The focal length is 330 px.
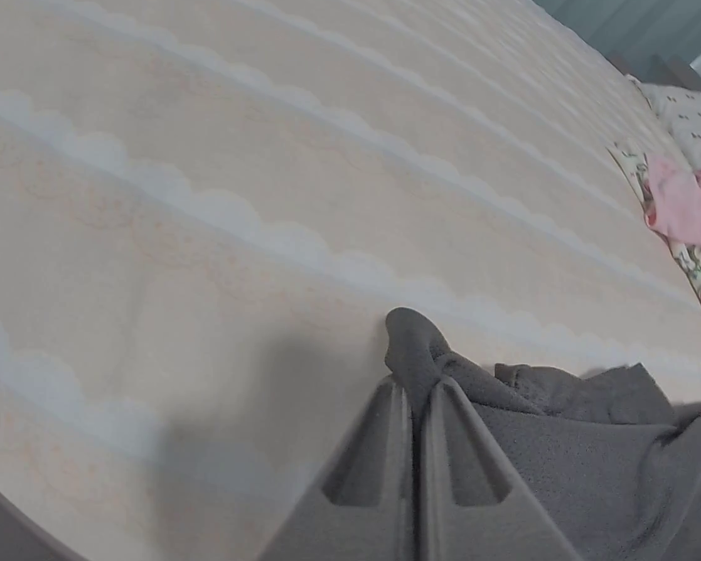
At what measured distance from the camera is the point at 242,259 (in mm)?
117

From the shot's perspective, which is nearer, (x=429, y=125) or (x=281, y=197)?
(x=281, y=197)

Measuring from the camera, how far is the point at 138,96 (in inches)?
4.74

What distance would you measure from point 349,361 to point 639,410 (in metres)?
0.171

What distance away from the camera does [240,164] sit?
0.129 meters

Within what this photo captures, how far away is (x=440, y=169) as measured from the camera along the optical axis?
0.560ft

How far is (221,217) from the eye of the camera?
119 millimetres

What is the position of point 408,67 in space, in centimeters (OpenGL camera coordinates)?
(3.8, 15.4, -20.2)

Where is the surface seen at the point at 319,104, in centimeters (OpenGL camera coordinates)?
(-1.9, 9.1, -15.7)

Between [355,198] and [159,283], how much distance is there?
85 mm

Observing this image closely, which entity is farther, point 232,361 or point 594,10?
point 594,10

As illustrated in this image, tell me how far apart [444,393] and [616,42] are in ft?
5.801

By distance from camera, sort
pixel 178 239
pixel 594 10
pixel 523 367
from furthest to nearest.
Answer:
pixel 594 10 → pixel 523 367 → pixel 178 239

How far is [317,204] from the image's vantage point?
0.444ft

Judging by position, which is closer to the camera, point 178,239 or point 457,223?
point 178,239

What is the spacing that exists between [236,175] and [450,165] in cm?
11.8

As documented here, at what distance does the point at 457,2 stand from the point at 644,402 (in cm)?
49.5

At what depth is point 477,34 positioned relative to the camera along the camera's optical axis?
293 mm

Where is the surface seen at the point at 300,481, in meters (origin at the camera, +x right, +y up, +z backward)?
(-0.017, -0.063, -0.098)

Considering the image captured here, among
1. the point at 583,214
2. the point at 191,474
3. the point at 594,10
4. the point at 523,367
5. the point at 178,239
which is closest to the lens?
the point at 191,474

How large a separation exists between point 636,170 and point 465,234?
1.085 ft

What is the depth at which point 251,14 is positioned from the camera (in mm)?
166

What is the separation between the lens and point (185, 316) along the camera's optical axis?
0.342ft
